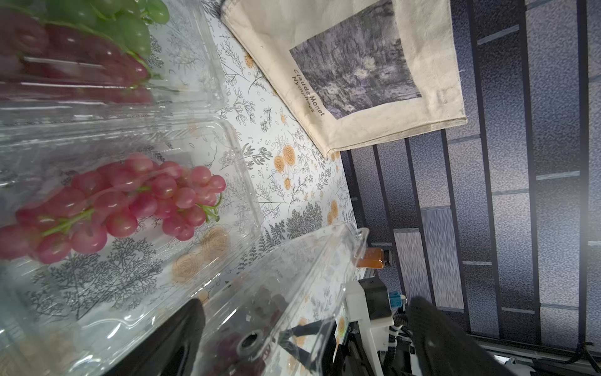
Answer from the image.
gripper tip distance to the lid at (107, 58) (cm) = 19.1
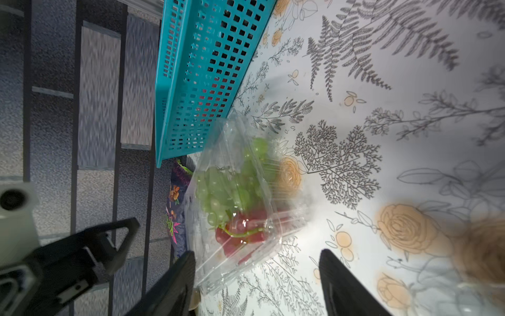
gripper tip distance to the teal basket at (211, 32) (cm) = 23.0
